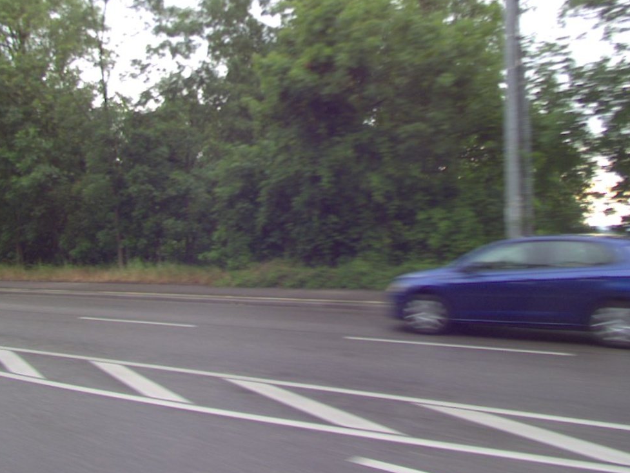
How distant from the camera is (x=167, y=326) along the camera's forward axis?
11204 millimetres

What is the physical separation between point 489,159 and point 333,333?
11.2 metres

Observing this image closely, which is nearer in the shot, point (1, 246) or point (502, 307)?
point (502, 307)

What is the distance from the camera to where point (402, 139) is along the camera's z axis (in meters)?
17.1

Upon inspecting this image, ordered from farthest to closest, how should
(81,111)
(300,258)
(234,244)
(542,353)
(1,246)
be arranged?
(1,246) → (81,111) → (234,244) → (300,258) → (542,353)

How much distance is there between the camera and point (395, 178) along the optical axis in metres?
17.1

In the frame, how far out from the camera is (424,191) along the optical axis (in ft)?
56.5

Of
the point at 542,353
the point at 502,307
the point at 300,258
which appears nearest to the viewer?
the point at 542,353

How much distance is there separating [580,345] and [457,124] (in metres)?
9.06

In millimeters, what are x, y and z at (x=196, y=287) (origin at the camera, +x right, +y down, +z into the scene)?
(-3561, 1480, 18982)

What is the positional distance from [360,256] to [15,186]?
15.7 meters

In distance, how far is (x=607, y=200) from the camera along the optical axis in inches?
574

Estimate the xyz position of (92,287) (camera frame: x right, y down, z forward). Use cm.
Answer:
(-724, 162, 2032)

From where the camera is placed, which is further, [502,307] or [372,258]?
[372,258]

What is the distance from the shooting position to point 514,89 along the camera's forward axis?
1456cm

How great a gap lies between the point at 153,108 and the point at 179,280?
847cm

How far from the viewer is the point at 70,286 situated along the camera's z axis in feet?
70.5

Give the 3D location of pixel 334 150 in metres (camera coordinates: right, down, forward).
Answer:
(0.50, -2.23, 17.31)

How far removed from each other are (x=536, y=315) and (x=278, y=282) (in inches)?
375

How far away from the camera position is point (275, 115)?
19058mm

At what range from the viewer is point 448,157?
16652 millimetres

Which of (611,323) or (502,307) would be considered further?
(502,307)

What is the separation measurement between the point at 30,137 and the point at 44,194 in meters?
2.26
